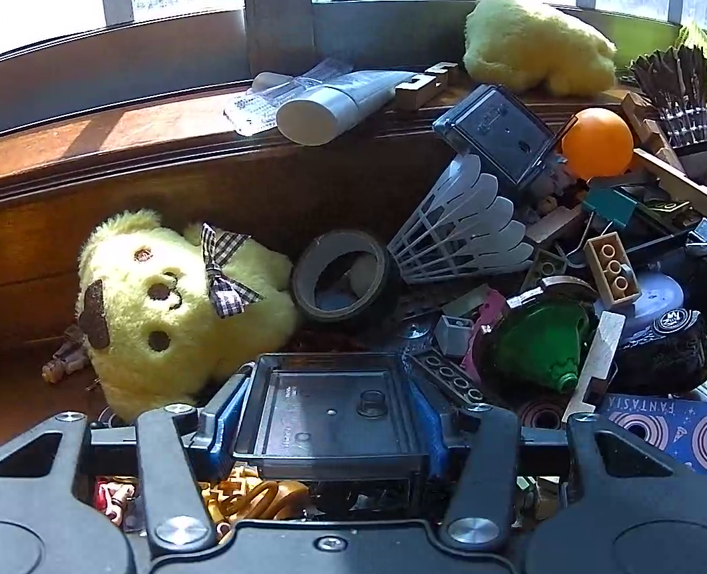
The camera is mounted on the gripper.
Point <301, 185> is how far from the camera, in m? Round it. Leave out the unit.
0.23
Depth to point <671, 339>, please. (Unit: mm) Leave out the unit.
163
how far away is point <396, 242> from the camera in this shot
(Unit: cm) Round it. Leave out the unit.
24
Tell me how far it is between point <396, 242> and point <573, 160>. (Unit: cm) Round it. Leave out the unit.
10
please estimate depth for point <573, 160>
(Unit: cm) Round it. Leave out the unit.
23
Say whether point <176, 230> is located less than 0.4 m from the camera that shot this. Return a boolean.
true
